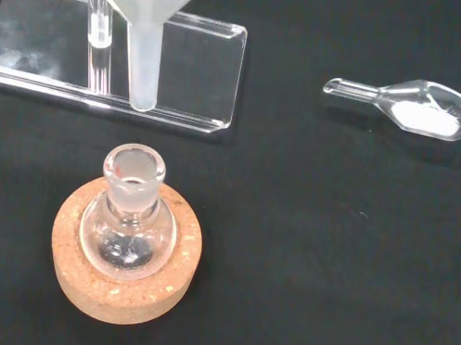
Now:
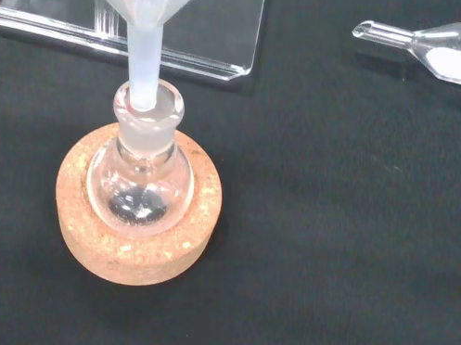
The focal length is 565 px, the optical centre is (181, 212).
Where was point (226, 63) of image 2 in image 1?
[208, 118]
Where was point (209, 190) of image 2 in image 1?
[190, 237]
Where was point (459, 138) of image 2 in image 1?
[420, 186]
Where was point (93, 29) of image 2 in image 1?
[87, 87]
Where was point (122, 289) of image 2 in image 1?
[112, 328]
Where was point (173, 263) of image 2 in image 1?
[158, 305]
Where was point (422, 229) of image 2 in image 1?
[385, 270]
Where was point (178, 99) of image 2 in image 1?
[160, 163]
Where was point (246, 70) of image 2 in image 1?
[225, 124]
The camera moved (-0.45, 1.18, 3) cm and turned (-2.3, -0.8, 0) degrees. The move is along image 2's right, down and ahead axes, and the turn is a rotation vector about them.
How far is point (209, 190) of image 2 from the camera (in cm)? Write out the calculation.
In image 1: (190, 237)
Lens distortion: small
With the camera's turn undone = (190, 237) rotated by (2.3, 0.8, 0) degrees = (198, 214)
Disparity in y = 214 - 190 = 24 px
Pixels from centre = 214 - 212 = 2 px
Depth = (focal length * move down - pixels from centre * move ahead) / disparity = (565 * 1.18 - 2 * 3) / 24 = (666.7 - 6) / 24 = 660.7 / 24 = 27.5 cm
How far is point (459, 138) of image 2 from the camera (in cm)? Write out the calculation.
In image 1: (420, 186)
Lens distortion: small
With the camera's turn undone = (420, 186) rotated by (2.3, 0.8, 0) degrees = (430, 163)
Disparity in x = 430 - 459 = -29 px
Pixels from centre = 430 - 181 = 249 px
Depth = (focal length * move right - pixels from centre * move ahead) / disparity = (565 * (-0.45) - 249 * 3) / (-29) = (-254.25 - 747) / (-29) = -1001.25 / (-29) = 34.5 cm
